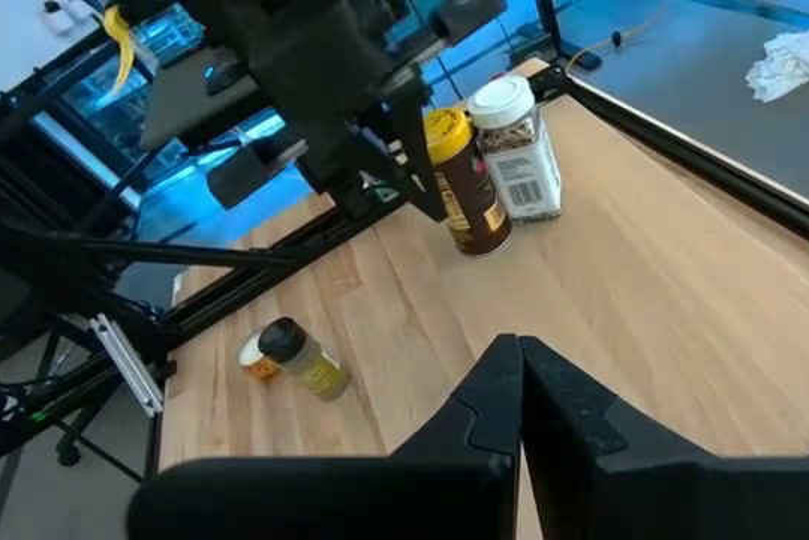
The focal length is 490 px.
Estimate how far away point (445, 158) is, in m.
0.338
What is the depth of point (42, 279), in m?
0.585
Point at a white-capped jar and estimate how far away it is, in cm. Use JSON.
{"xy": [519, 147], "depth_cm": 34.1}
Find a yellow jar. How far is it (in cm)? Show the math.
Location: (468, 191)
Endpoints: (434, 109), (489, 252)
Apparent size = √((489 − 434)² + (252 − 109)²) = 153 px
Real size ≈ 11.6 cm
Distance from the camera = focal length × real size ÷ apparent size = 490 × 11.6 ÷ 153 = 37.2 cm
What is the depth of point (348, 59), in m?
0.219
